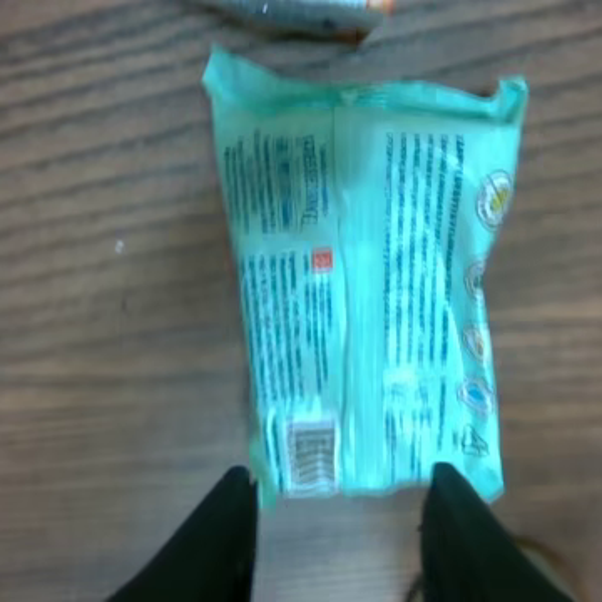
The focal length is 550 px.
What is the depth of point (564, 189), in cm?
15.7
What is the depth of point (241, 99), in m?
0.123
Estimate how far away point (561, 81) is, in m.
0.147
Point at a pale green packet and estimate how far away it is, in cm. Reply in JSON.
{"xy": [368, 168], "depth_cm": 12.3}
